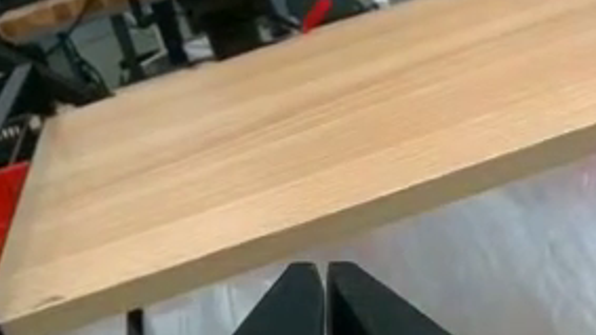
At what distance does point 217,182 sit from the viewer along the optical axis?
0.872ft

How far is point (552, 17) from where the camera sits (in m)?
0.317

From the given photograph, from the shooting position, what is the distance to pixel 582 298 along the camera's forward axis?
1.230 ft

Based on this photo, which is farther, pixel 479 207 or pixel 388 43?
pixel 479 207

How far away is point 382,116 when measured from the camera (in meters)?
0.275

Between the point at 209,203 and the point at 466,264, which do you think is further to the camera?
the point at 466,264

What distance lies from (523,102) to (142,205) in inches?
5.70

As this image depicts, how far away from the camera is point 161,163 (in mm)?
293

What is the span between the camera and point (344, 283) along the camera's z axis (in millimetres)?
97

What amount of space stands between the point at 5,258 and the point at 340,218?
12.6 centimetres

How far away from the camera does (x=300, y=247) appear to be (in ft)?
0.734

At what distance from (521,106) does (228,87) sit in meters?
0.156

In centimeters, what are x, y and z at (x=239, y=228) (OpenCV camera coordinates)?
(-2.0, 2.0, 23.0)

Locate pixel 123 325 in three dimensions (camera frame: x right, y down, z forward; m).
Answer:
(-0.116, 0.104, 0.456)

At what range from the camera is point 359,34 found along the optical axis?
37.0 cm

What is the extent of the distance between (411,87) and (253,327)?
0.732 feet

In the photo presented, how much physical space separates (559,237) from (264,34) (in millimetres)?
398

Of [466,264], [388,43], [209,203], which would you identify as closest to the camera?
[209,203]

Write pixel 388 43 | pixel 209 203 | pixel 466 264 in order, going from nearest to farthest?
pixel 209 203
pixel 388 43
pixel 466 264

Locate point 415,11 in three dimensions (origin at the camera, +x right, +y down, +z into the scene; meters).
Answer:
(0.062, -0.082, 0.375)

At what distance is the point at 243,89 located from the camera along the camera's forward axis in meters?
0.345

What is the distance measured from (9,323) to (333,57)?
20.2 cm
